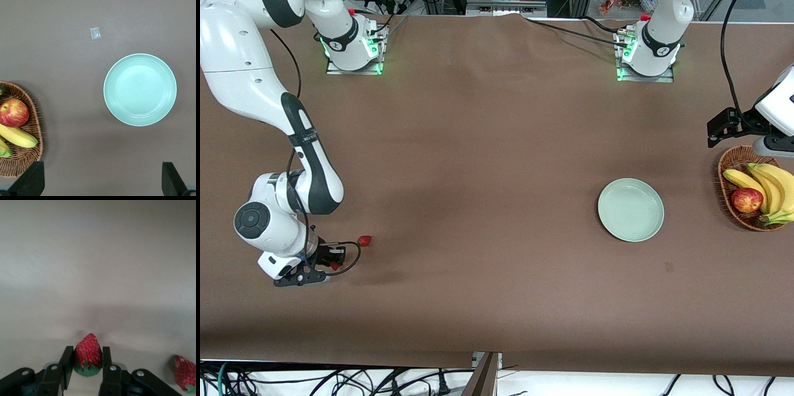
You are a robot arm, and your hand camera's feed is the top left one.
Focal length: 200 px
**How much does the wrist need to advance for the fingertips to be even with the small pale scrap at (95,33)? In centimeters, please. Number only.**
39.9

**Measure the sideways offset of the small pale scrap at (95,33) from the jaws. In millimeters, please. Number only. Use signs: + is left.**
+48

